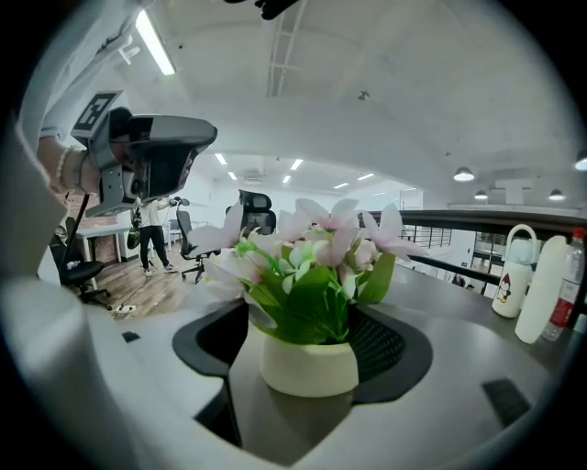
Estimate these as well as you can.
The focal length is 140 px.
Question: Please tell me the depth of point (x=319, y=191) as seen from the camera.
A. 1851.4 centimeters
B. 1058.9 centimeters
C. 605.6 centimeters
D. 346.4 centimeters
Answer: C

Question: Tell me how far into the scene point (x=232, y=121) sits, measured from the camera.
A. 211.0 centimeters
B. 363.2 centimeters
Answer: A

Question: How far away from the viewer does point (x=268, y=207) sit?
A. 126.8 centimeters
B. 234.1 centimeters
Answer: A

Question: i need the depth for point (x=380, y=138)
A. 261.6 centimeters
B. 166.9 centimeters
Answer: A

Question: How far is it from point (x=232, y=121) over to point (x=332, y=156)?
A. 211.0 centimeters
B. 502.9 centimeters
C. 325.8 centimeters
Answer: A

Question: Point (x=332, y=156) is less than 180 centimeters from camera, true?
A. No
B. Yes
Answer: A

